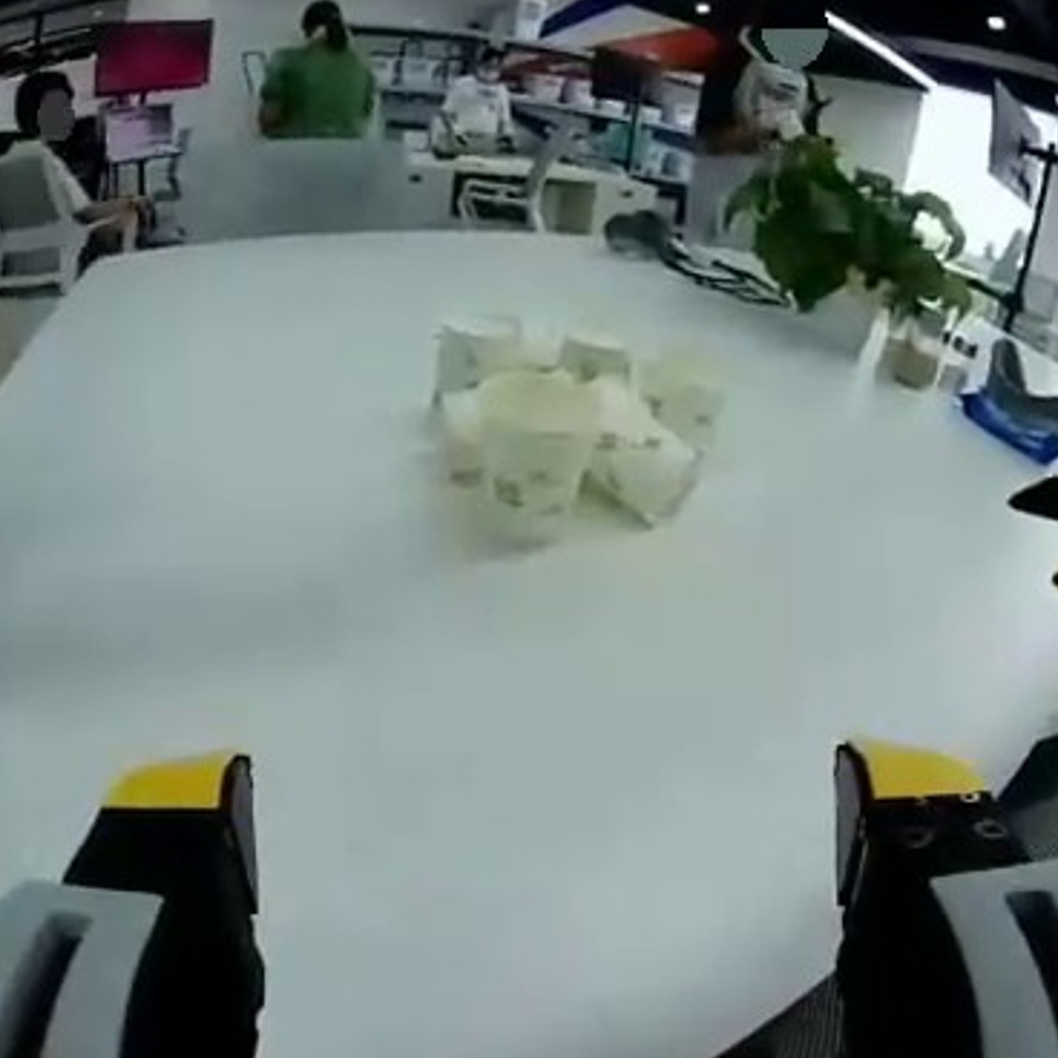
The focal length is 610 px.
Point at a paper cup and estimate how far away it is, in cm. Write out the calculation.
Pixel: (539, 418)
Endpoints: (481, 458), (587, 458)
Span in the image = 587 − 481 = 106 px
Physical span ≈ 6.1 cm
Distance from the camera = focal length × physical span / span in the image = 610 × 6.1 / 106 = 35.1 cm
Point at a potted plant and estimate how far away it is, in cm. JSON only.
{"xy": [858, 245], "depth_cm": 70.5}
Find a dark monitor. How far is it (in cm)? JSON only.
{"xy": [142, 58], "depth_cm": 172.9}
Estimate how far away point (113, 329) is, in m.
0.578
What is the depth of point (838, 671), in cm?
30.0
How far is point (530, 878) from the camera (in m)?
0.194
